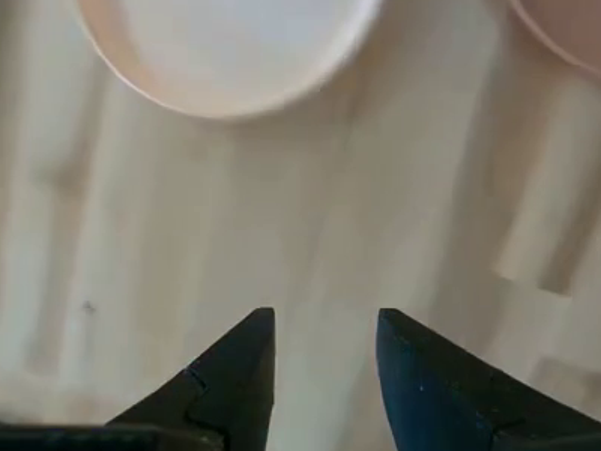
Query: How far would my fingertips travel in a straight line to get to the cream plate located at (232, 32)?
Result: ~9.4 in.
